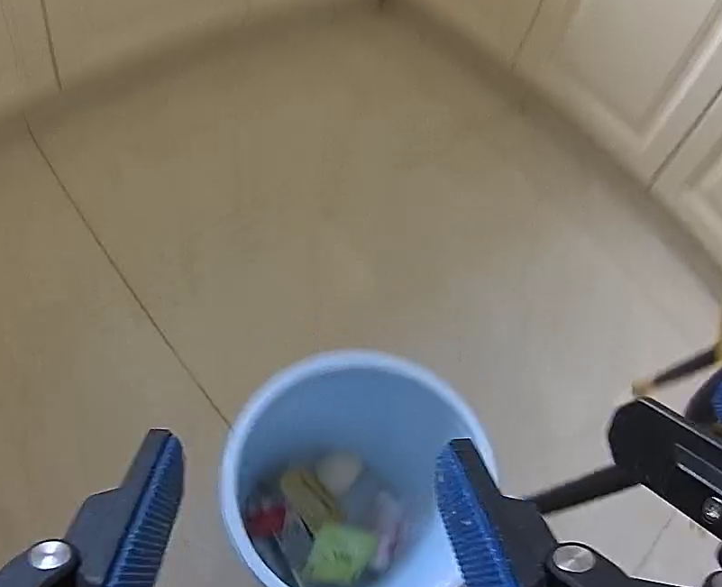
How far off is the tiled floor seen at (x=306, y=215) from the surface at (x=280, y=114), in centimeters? 25.6 centimeters
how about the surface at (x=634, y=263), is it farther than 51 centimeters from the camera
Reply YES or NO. YES
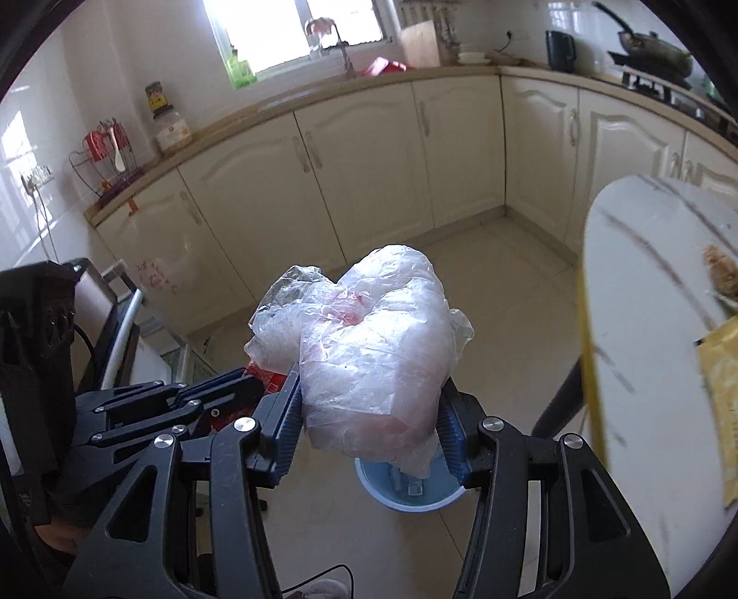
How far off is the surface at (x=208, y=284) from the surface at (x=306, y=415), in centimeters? 109.4 centimeters
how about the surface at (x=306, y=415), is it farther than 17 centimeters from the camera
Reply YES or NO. NO
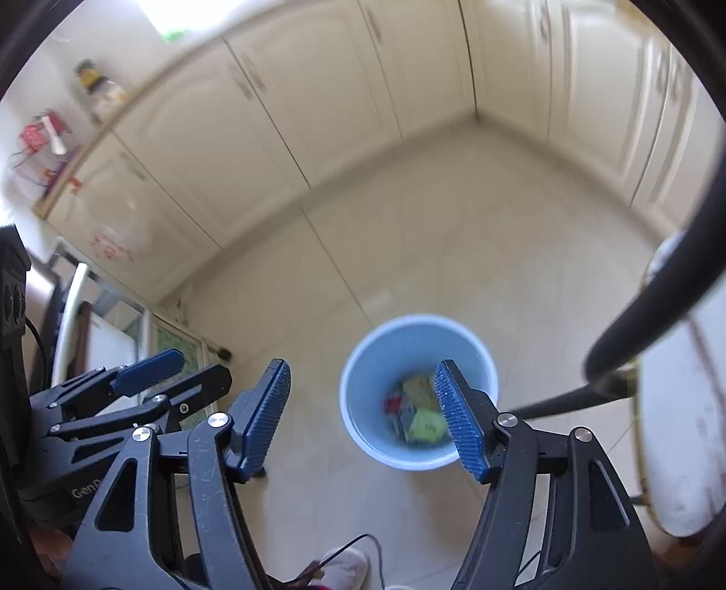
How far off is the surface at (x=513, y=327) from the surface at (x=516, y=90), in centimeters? 85.9 centimeters
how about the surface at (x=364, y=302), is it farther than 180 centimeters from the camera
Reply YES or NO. NO
